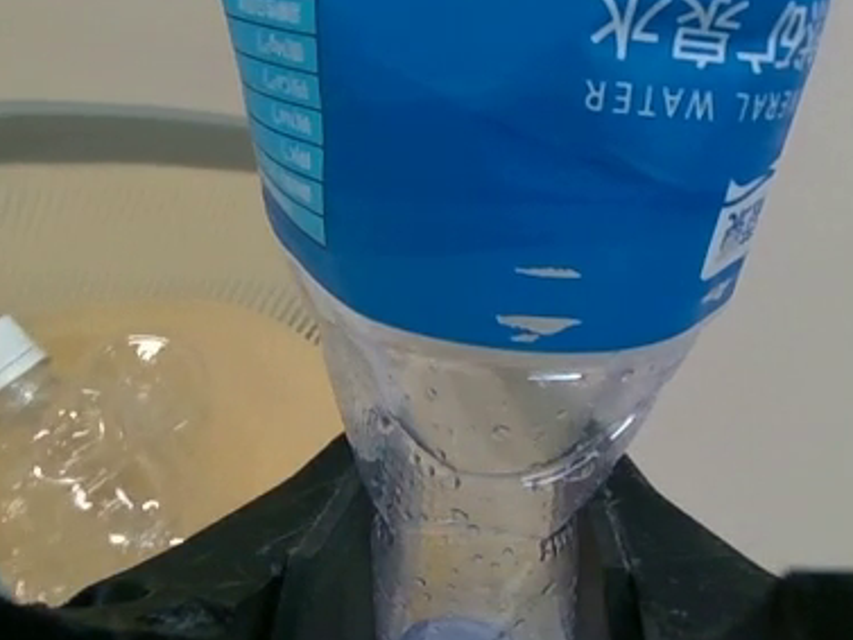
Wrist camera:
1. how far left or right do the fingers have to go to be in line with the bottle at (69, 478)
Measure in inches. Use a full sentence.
Lining my fingers up with the bottle at (69, 478) takes a sideways move of 6.8 inches left.
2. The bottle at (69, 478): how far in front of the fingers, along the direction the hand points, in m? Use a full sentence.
The bottle at (69, 478) lies ahead of the gripper tips, along the gripper axis, by 0.096 metres.
